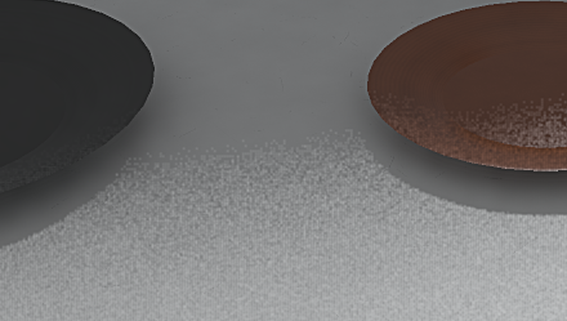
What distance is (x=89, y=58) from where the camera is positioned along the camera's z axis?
0.996 metres

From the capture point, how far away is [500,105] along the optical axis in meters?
0.928

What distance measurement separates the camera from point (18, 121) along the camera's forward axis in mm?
950

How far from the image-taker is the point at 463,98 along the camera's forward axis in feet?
3.075

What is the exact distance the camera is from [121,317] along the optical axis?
78.4 cm

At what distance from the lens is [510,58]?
976 mm

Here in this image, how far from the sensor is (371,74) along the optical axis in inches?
37.22

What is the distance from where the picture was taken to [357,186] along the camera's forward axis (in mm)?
871

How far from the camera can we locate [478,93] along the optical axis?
941 millimetres
